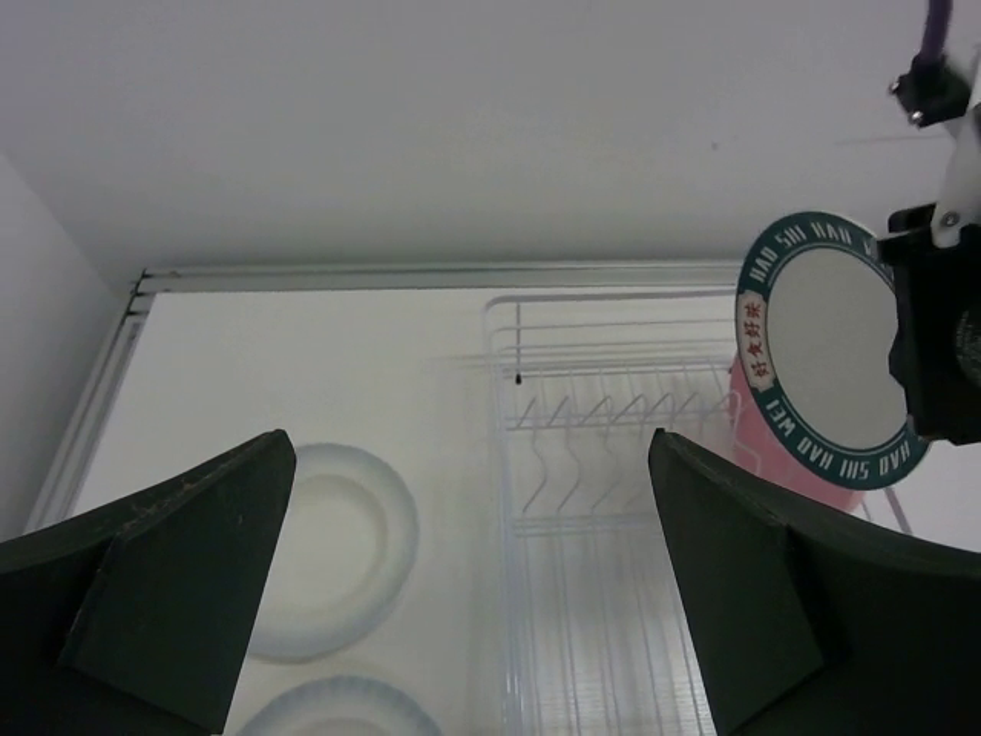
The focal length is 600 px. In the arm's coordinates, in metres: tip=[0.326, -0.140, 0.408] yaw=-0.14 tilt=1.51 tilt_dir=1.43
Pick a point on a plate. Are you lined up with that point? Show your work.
Plate: at (348, 537)
Where the gripper would land if it went straight down: (469, 694)
Offset right in the image ≈ -0.111 m
Offset up in the image ≈ 0.127 m
Image right, in the arm's axes = (cos(yaw), sin(yaw)) = (cos(-0.14), sin(-0.14)) = (0.990, -0.140)
Image up, in the arm's axes = (-sin(yaw), cos(yaw)) = (0.140, 0.990)
Move = offset right · image right + offset up · image up = -0.111 · (0.990, -0.140) + 0.127 · (0.140, 0.990) = (-0.092, 0.141) m
New position = tip + move = (0.326, -0.140) + (-0.092, 0.141) = (0.234, 0.001) m
Length of the move = √((-0.092)² + 0.141²) = 0.168 m
Lined up (within 0.02 m)? 0.168 ≥ 0.02, so no
